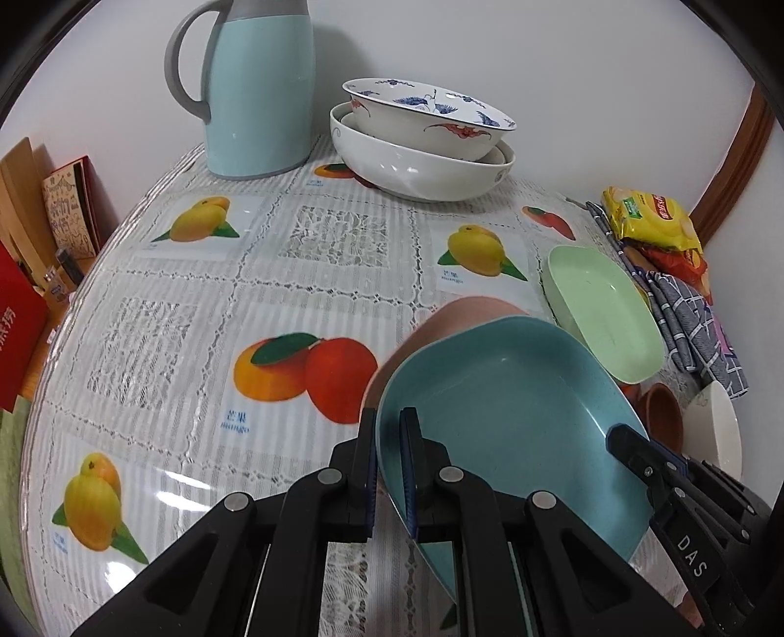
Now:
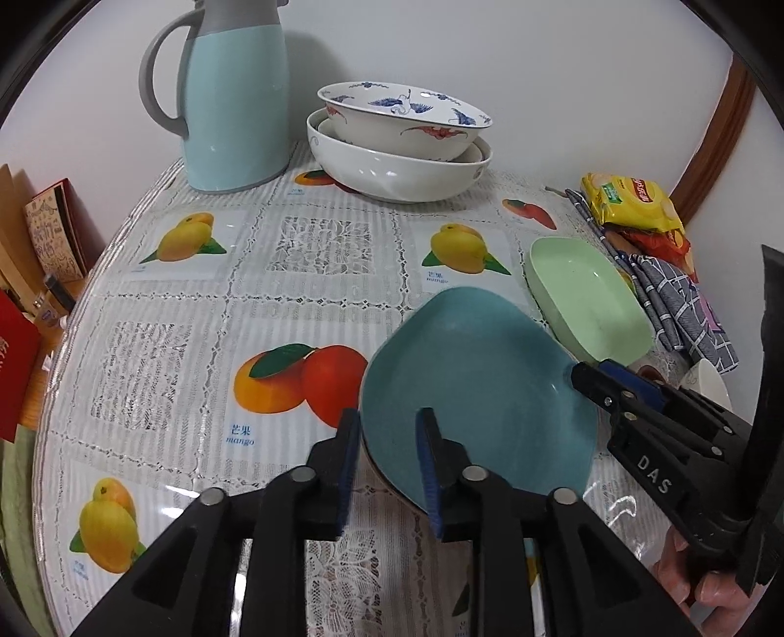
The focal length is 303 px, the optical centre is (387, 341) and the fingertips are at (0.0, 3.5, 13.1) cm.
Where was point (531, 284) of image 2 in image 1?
[547, 291]
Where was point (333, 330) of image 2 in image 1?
[341, 321]
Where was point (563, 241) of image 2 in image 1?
[581, 251]
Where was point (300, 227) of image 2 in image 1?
[316, 216]
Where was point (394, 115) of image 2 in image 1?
[418, 111]
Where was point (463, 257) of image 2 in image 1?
[480, 258]
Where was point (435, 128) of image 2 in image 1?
[459, 126]
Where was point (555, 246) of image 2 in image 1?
[573, 256]
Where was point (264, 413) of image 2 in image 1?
[263, 401]
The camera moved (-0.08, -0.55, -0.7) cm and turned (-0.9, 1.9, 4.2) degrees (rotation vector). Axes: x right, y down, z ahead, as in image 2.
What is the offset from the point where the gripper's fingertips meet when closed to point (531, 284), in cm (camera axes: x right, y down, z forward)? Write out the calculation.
In image 1: (547, 291)
Lens distortion: too large to triangulate
Depth by eye ≈ 23.9 cm
Right of the camera ≈ 12.6 cm
Down from the camera ≈ -5.0 cm
Offset = (right, down, depth) − fingertips = (12.6, -5.0, 23.9) − (0.0, 3.5, 13.1) = (12.6, -8.5, 10.8) cm
Between the fingers? no
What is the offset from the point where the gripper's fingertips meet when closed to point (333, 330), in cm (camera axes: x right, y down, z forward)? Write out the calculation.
In image 1: (341, 321)
Lens distortion: small
Without the rotation = (341, 321) rotated by (0.9, -1.9, -4.2) degrees = (329, 320)
Parallax in y = 320 − 330 = -10 px
Pixels from centre = 320 − 341 = -21 px
Depth = (focal length × move down − pixels from centre × move ahead) ÷ parallax = (303 × (-0.55) − (-21) × (-0.7)) ÷ (-10) = (-166.65 − 14.7) ÷ (-10) = -181.35 ÷ (-10) = 18.1 cm
Right of the camera = (x − centre x) × depth ÷ focal length = (333 − 387) × 18.1 ÷ 303 = -3.2 cm
Down from the camera = (y − centre y) × depth ÷ focal length = (330 − 341) × 18.1 ÷ 303 = -0.7 cm
Offset = (right, down, depth) − fingertips = (-3.2, -0.7, 18.1) − (0.0, 3.5, 13.1) = (-3.2, -4.2, 5.0) cm
Between the fingers? no
